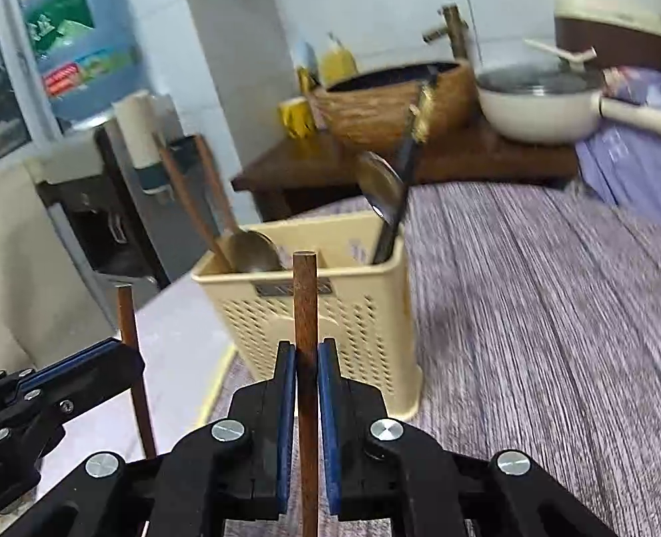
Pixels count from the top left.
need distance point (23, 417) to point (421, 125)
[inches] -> 9.1 in
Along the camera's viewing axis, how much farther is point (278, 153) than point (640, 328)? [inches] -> 30.2 in
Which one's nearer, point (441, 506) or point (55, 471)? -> point (441, 506)
